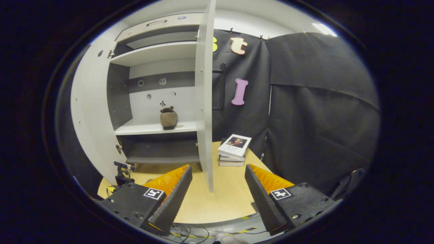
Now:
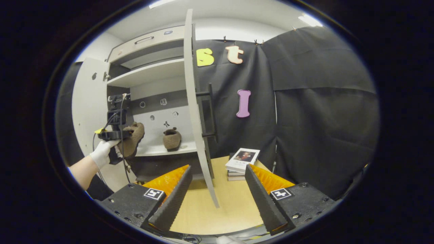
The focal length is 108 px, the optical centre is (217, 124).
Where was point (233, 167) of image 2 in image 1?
[224, 151]
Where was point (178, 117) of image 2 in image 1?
[175, 97]
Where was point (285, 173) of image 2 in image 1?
[271, 162]
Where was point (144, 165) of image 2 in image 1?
[136, 146]
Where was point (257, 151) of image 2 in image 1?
[249, 139]
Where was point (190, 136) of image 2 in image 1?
[186, 116]
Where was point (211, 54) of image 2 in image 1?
[215, 42]
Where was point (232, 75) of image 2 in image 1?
[232, 64]
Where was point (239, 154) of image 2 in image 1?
[231, 139]
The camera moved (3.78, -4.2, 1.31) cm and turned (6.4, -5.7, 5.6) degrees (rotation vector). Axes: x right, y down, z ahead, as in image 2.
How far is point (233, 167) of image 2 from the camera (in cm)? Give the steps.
In image 1: (224, 151)
Lens distortion: too large to triangulate
Depth by eye ≈ 61.7 cm
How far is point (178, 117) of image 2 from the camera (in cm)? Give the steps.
In image 1: (175, 97)
Lens distortion: too large to triangulate
Depth by eye ≈ 70.5 cm
